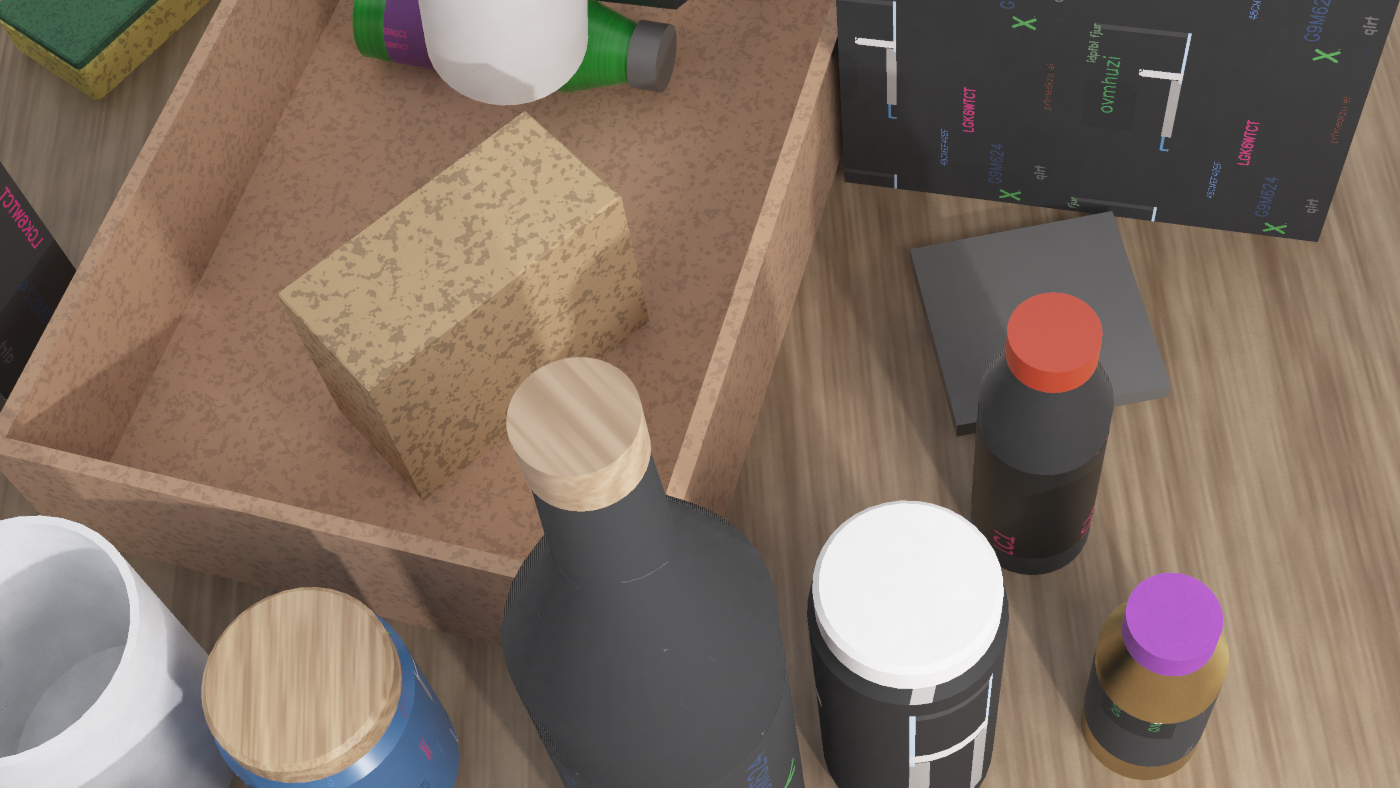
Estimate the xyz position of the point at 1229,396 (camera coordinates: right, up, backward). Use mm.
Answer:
(209, -1, -732)

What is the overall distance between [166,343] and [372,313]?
0.153m

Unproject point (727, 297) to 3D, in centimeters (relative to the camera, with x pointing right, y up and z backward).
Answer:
(1.1, 4.0, -77.4)

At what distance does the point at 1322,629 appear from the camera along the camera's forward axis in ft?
2.233

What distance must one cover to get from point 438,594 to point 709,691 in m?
0.219

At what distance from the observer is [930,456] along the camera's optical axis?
73.1 centimetres

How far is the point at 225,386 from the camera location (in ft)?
2.545

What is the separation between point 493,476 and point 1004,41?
0.261 m

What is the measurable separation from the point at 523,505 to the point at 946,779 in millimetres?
209

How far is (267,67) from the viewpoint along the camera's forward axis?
82.3 centimetres

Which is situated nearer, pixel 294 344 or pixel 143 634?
pixel 143 634

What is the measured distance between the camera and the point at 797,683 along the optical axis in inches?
27.15

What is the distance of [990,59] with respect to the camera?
2.328 ft

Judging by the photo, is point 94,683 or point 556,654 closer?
point 556,654

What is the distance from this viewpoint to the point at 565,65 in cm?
77.6

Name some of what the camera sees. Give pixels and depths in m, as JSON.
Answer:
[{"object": "bottle", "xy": [1042, 435], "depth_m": 0.613}, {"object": "jar", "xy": [907, 648], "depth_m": 0.539}]

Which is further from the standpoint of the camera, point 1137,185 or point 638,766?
point 1137,185

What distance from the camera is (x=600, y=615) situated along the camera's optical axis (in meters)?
0.458
